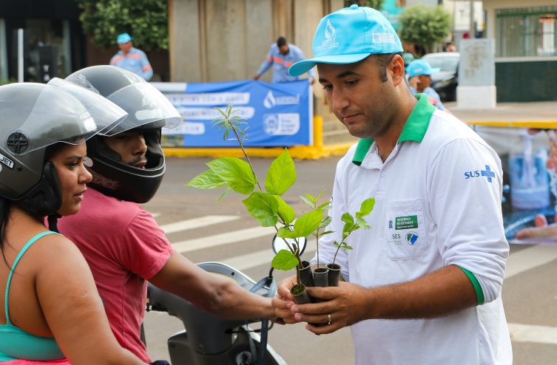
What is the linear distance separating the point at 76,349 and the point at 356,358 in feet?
3.01

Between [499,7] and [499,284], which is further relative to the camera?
[499,7]

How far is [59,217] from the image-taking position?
8.72ft

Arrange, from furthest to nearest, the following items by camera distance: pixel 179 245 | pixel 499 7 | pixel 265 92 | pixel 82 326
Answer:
pixel 499 7, pixel 265 92, pixel 179 245, pixel 82 326

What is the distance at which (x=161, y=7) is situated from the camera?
34.2 metres

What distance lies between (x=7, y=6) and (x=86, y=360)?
104ft

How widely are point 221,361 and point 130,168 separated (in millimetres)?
1013

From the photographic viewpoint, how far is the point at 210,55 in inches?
759

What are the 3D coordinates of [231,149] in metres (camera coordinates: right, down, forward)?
(-0.89, -0.62, 17.07)

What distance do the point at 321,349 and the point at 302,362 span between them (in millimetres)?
323

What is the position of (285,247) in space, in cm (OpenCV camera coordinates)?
(3, 23, 323)

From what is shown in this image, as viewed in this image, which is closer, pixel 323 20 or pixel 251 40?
pixel 323 20

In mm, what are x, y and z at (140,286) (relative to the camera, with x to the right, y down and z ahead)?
(-446, 337, 2953)

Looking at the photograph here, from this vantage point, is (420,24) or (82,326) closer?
(82,326)

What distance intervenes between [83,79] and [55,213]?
0.79m

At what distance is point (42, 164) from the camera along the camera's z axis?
2.41 m

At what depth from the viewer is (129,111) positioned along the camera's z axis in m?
3.06

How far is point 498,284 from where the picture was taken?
2485 mm

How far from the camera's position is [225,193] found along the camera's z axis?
237 centimetres

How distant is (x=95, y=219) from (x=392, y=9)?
5535cm

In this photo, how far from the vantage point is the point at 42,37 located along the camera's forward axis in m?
34.5

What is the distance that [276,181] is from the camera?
7.94 feet

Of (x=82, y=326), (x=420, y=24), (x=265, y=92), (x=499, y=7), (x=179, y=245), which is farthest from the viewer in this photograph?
(x=420, y=24)
